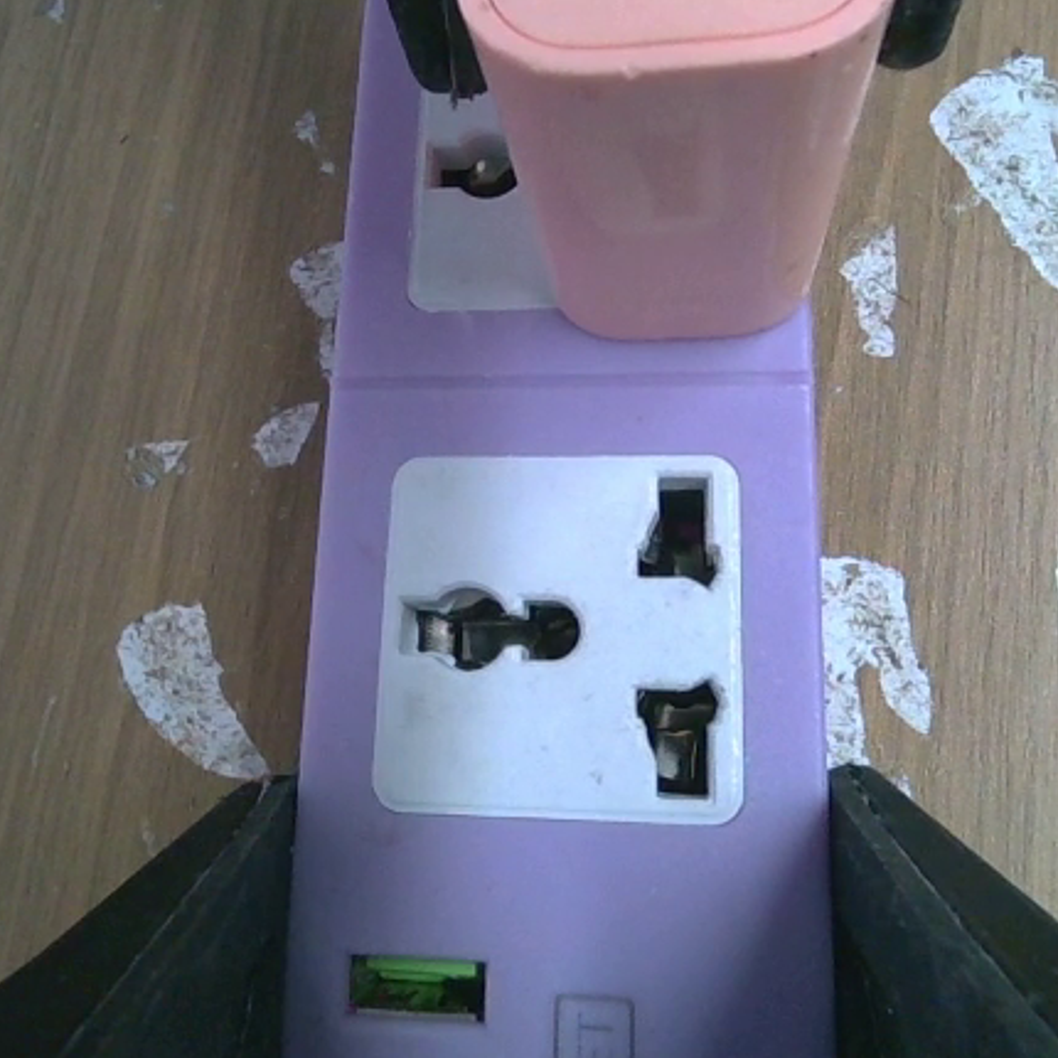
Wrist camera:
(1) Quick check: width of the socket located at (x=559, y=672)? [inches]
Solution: The real-world width of the socket located at (x=559, y=672) is close to 1.3 inches.
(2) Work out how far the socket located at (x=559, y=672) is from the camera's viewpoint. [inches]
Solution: The z-distance from the camera to the socket located at (x=559, y=672) is 3.5 inches.
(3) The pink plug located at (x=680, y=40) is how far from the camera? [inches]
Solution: The distance from the camera to the pink plug located at (x=680, y=40) is 2.2 inches.
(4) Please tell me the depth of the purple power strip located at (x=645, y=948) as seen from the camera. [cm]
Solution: The depth of the purple power strip located at (x=645, y=948) is 8.2 centimeters.
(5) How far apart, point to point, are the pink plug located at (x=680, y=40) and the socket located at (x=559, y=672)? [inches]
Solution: Taking depth into account, the pink plug located at (x=680, y=40) and the socket located at (x=559, y=672) are 2.1 inches apart.
